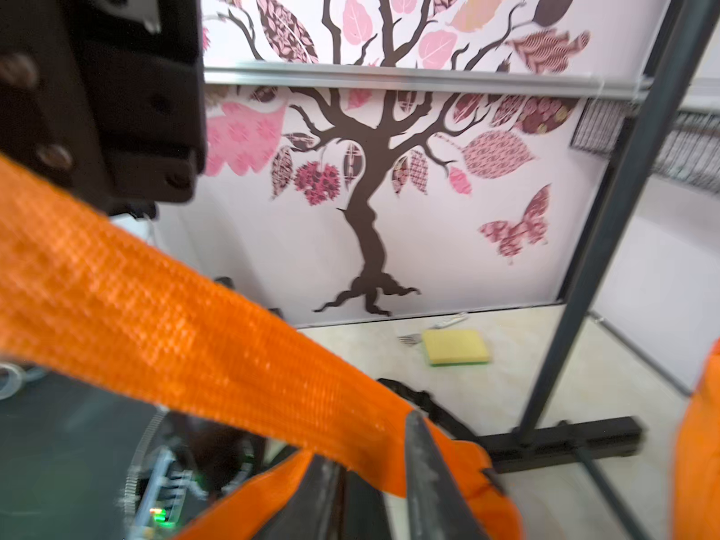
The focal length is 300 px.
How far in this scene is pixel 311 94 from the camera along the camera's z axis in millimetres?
497

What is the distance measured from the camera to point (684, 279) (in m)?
0.535

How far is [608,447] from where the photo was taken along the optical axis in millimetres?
424

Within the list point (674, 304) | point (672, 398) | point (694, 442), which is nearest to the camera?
point (694, 442)

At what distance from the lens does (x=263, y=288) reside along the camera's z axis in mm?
668

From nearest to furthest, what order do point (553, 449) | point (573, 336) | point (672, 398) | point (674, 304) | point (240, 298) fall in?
point (240, 298) < point (573, 336) < point (553, 449) < point (672, 398) < point (674, 304)

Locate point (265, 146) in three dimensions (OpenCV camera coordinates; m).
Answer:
(-0.163, -0.201, 0.531)

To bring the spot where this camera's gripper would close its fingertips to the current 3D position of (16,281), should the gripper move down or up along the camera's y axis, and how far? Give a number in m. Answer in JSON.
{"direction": "up", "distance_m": 0.046}

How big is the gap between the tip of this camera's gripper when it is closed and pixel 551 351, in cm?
32.9

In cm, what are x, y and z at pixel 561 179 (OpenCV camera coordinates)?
(43.8, -18.4, 62.8)

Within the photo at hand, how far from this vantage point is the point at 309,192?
1.899 feet

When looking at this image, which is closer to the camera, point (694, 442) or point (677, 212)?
point (694, 442)

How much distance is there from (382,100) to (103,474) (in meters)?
0.636

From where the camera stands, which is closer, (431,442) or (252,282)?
(431,442)

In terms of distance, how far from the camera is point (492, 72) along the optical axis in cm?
49.7

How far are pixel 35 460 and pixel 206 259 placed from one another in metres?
0.339

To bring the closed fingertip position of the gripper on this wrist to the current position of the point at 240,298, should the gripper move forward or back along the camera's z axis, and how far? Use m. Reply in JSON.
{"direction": "back", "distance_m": 0.031}

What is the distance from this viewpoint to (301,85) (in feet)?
1.518

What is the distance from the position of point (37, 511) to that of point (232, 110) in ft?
1.772

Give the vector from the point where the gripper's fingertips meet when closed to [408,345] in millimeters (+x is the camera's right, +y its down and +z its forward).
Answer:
(92, 92, 508)

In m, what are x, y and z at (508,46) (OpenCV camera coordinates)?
(0.256, -0.359, 0.494)

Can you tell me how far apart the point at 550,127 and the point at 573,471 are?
55.3 centimetres

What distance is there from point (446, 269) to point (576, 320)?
0.397 meters

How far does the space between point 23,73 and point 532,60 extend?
2.156ft

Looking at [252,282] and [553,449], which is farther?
[252,282]

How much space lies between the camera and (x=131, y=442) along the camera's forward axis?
44.1cm

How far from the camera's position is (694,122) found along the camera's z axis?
493 millimetres
